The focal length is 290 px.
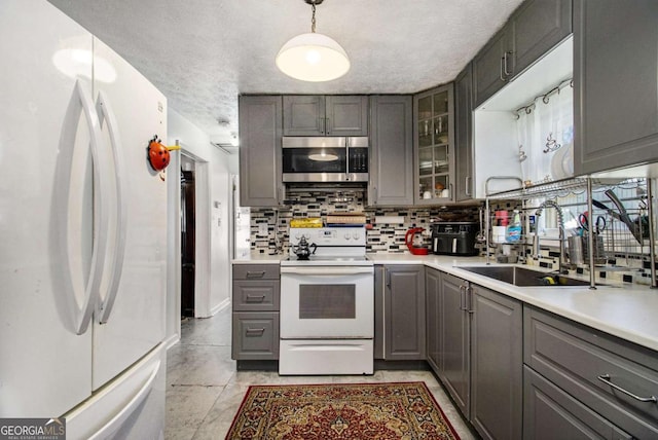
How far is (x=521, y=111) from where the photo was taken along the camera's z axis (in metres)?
2.11

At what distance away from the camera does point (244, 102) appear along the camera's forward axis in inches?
102

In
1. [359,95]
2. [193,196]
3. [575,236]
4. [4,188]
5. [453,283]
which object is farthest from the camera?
[193,196]

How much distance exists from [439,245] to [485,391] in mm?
1374

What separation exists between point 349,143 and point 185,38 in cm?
139

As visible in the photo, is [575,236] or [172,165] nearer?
[575,236]

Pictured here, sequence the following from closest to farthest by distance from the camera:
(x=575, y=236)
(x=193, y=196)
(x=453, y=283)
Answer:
1. (x=575, y=236)
2. (x=453, y=283)
3. (x=193, y=196)

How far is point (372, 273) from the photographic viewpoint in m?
2.28

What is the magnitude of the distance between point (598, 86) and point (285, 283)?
6.72 ft

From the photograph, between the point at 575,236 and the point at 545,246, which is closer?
the point at 575,236

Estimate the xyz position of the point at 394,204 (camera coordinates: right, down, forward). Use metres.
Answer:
(0.59, -0.14, 2.61)

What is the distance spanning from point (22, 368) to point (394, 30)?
6.92 feet

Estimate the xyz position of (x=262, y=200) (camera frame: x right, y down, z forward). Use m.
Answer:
(-0.59, -0.17, 2.60)

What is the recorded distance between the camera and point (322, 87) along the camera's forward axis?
2.48 meters

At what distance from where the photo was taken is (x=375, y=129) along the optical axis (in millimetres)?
2604

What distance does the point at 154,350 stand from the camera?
110cm

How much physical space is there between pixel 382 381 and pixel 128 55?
2.94 meters

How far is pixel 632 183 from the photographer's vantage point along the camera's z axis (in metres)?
1.32

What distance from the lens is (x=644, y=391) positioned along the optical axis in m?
0.71

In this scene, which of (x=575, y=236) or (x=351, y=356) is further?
(x=351, y=356)

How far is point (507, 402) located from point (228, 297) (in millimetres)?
3881

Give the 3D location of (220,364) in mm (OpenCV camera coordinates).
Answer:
(-917, 1221, 2457)

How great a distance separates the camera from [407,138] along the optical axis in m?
2.61
